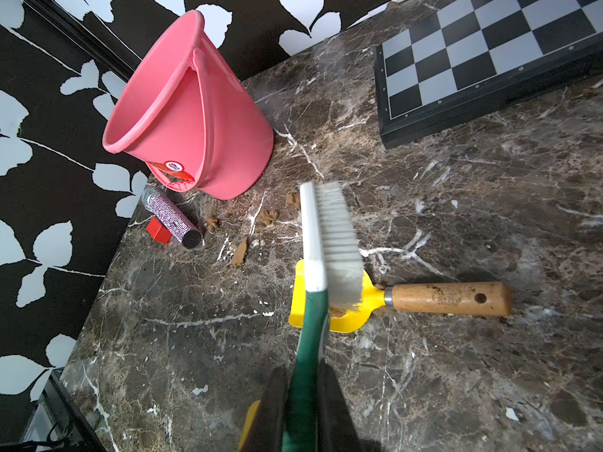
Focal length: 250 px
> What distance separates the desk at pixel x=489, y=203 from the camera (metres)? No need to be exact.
I'd estimate 0.23 metres.
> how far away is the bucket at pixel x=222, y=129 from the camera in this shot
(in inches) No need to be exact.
I'd say 13 inches.
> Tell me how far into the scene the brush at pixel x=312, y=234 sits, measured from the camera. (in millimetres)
Depth: 127 millimetres.
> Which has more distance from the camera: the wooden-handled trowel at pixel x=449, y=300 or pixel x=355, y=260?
the wooden-handled trowel at pixel x=449, y=300
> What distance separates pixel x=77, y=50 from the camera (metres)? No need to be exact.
Close to 0.65 metres.
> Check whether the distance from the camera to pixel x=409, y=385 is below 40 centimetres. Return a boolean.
true
